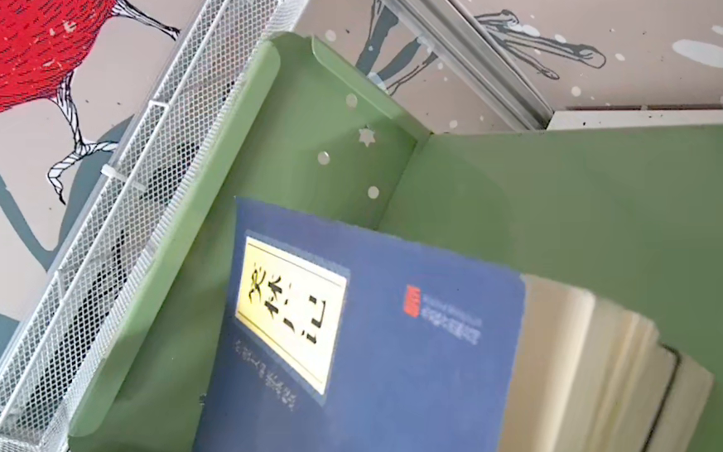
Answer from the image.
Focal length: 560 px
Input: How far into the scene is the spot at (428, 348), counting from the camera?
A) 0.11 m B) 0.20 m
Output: A) 0.11 m
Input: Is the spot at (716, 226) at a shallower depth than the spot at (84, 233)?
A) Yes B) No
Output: A) Yes
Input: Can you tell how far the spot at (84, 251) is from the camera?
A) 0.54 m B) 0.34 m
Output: A) 0.54 m
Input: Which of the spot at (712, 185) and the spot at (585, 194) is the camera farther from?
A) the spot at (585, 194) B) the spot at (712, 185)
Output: A) the spot at (585, 194)
